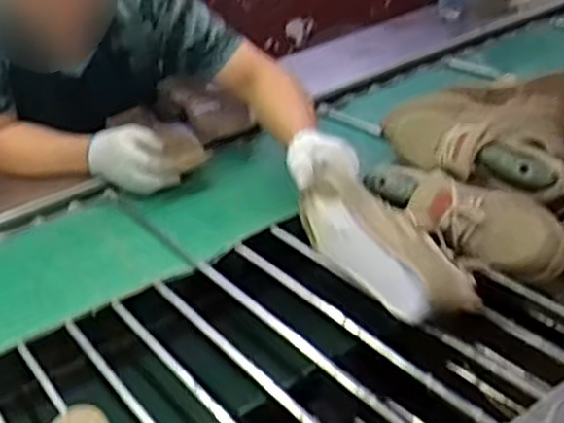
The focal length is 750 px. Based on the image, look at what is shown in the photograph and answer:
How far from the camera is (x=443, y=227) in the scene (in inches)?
40.70

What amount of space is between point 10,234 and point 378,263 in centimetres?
63.1

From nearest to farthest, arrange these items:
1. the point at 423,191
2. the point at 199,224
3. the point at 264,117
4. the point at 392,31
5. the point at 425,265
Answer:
the point at 425,265
the point at 423,191
the point at 199,224
the point at 264,117
the point at 392,31

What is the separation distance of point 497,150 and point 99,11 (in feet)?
2.211

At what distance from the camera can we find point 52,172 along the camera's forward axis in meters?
1.378

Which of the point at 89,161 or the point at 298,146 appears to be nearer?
the point at 298,146

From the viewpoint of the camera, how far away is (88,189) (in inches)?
51.84

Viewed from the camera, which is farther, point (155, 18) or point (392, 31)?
point (392, 31)

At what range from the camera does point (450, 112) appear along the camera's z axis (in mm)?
1204

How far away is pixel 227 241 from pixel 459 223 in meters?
0.337

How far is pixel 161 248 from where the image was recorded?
1151mm

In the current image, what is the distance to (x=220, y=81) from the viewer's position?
4.447 ft

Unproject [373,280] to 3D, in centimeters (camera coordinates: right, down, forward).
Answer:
(11.1, 8.5, 93.5)

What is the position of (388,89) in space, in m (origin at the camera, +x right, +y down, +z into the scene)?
(0.227, -0.263, 1.682)

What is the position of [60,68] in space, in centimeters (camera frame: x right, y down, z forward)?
(-39.8, -25.7, 132.2)

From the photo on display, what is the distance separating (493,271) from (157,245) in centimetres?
49.1

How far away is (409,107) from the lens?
49.11 inches

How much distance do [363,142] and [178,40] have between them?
36.6 cm

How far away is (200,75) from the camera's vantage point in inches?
54.70

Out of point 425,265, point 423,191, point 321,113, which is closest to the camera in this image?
point 425,265

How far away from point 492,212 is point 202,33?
0.574 metres

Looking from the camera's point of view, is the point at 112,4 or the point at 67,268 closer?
the point at 67,268

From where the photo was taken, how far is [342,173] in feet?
3.392
